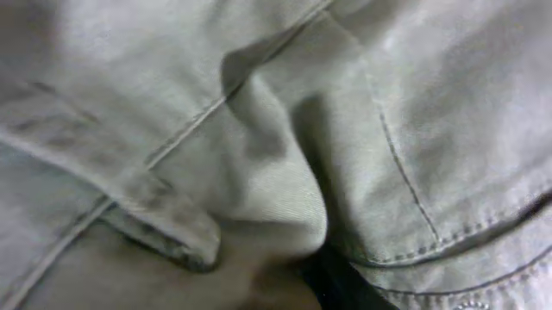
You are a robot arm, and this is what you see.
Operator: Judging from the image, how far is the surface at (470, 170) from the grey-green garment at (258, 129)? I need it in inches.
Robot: ~4.3in
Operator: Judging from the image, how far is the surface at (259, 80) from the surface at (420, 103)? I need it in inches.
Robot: ~3.1in
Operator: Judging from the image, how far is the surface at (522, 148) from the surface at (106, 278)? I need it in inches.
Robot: ~7.7in
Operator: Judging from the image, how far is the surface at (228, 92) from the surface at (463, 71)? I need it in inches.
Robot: ~4.7in
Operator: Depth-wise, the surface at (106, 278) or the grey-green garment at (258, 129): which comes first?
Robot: The surface at (106, 278)
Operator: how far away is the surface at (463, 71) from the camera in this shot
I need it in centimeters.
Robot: ~13.8cm
